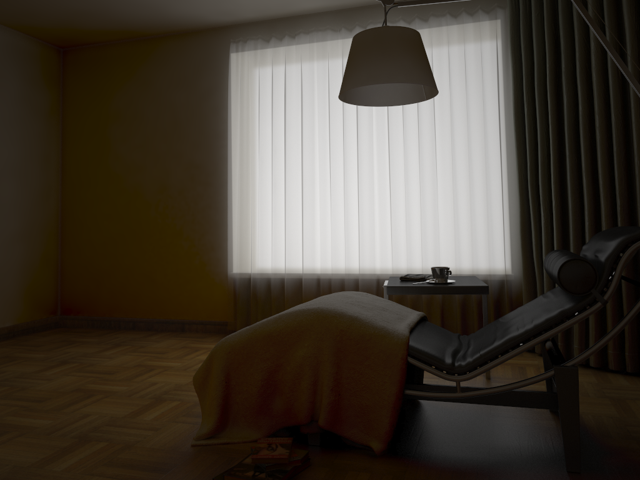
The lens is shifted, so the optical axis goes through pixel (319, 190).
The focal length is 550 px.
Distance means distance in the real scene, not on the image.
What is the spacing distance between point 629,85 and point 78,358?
12.2ft

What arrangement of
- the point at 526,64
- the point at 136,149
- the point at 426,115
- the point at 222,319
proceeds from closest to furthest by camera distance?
1. the point at 526,64
2. the point at 426,115
3. the point at 222,319
4. the point at 136,149

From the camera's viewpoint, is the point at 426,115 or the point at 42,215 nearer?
the point at 426,115

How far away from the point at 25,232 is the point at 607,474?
14.3 feet

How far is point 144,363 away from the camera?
3.43 meters

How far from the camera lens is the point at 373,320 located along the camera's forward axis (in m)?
2.11

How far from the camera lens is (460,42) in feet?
12.6

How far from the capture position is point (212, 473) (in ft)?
6.12

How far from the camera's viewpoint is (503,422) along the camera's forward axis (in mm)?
2287

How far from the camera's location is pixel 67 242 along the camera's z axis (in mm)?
4851

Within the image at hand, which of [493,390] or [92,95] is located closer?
[493,390]

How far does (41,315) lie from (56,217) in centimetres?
84

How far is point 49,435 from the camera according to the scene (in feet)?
7.37

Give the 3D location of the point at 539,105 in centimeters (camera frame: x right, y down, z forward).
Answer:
(135, -52, 340)

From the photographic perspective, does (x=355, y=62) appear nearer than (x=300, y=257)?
Yes

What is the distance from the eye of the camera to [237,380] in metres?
2.20

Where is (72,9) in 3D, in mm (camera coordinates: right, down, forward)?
(-1839, -1343, 4106)

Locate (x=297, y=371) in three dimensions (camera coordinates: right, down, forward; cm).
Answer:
(-8, 69, 210)

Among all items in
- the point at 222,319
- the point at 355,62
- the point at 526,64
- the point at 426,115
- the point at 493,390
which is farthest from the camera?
the point at 222,319

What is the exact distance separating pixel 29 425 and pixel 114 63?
3279 millimetres

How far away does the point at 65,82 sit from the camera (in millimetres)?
4956

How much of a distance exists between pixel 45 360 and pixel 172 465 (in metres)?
2.07

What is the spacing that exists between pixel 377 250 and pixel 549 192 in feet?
4.01
